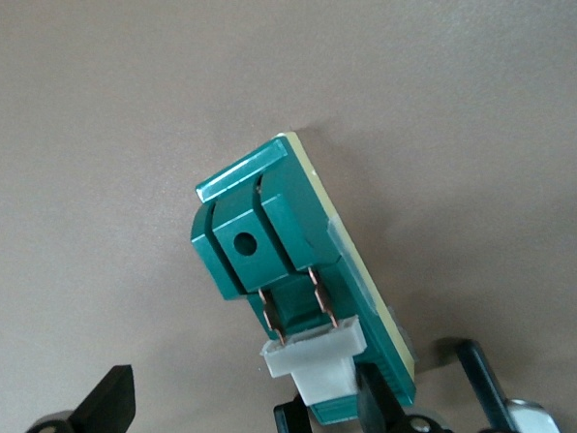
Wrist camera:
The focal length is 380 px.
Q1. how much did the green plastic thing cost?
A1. can't tell from a photo

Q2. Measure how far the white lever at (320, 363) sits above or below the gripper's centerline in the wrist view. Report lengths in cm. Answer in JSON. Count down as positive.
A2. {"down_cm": -1.6}

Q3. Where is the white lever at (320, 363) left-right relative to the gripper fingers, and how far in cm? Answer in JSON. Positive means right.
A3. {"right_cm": 2.9}

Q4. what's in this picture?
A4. a teal green plastic device with a white piece and two copper-colored metal strips sits on a plain surface, with black gripper parts along the bottom edge.

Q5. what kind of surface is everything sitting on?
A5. a plain greyish-beige surface

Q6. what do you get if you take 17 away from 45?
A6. 45 minus 17 is 28.

